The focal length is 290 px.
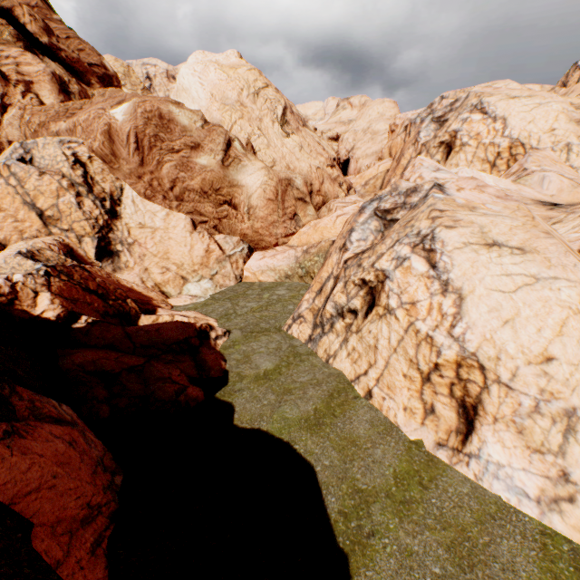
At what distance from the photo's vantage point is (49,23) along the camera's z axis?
34.4 metres

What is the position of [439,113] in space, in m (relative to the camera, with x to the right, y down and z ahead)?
(17.04, -20.15, 33.16)

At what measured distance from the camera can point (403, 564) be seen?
5836mm

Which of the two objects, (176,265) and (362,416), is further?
(176,265)

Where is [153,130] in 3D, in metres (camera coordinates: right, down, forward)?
(-10.23, -11.93, 21.75)

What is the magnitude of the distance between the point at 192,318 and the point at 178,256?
7.49m

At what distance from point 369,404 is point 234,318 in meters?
9.57

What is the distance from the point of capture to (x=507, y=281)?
8086mm

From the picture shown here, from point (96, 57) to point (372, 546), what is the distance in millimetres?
53769

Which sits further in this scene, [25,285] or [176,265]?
[176,265]

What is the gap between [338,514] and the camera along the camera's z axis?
6777mm

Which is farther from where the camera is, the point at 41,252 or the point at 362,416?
the point at 41,252

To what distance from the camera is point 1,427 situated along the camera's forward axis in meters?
5.33

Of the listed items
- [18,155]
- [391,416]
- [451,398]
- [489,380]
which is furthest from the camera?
[18,155]

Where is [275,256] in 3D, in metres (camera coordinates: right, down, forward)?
(-1.26, -2.79, 24.47)

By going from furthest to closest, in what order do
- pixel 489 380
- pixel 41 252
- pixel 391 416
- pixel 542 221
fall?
1. pixel 41 252
2. pixel 542 221
3. pixel 391 416
4. pixel 489 380

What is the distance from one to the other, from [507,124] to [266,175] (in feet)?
68.9

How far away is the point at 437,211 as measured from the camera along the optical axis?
32.2ft

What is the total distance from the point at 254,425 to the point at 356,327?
16.7 feet

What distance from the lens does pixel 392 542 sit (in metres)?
6.23

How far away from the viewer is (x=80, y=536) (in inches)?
197

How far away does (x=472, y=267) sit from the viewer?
8383mm

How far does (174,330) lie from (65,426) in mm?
6745
